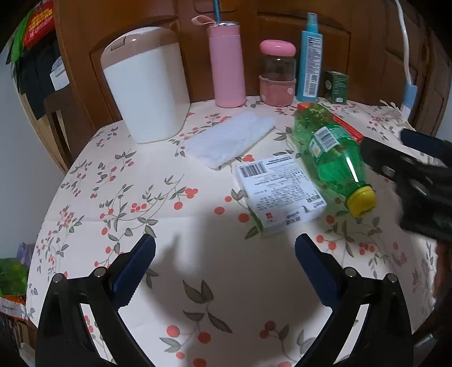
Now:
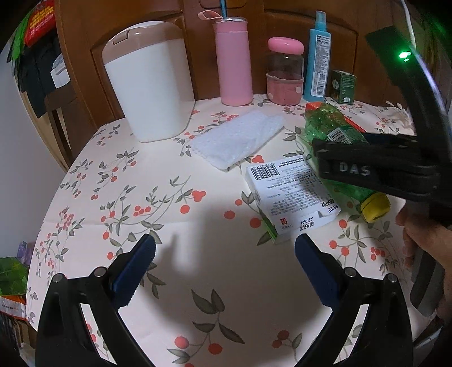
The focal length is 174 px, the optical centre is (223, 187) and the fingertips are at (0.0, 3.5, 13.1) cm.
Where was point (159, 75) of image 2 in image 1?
[155, 79]
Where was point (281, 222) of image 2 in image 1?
[267, 216]
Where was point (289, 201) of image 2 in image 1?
[275, 197]
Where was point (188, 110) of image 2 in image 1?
[183, 112]
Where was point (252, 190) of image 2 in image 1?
[241, 187]
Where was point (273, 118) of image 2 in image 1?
[265, 118]
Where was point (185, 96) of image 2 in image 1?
[180, 99]
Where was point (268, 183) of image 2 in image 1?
[255, 180]
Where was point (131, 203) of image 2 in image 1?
[128, 201]
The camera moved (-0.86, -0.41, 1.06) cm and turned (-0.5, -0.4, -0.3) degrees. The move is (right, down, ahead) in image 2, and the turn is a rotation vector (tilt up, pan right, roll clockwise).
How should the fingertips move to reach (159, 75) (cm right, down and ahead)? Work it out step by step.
Match in image 1: (155, 79)
Lens distortion: too large to triangulate
Estimated depth ~ 18.0 cm
Right of the camera ~ -8.2 cm
Down from the camera ~ -14.5 cm
Offset = (right, down, depth) - fingertips = (-8.2, -14.5, 18.0) - (0.0, 3.5, 13.1) = (-8.2, -18.0, 4.9) cm
If I closed now, would that point be between the fingertips? no
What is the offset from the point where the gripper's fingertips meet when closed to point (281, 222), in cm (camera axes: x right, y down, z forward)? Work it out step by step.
Match in image 1: (267, 216)
Lens distortion: too large to triangulate
Estimated depth ~ 13.1 cm
Right of the camera ~ 4.7 cm
Down from the camera ~ 2.7 cm
Offset = (right, down, depth) - fingertips = (4.7, 2.7, 13.1) - (0.0, 3.5, 13.1) = (4.7, -0.8, 0.0) cm
If I closed now, would that point be between the fingertips? maybe
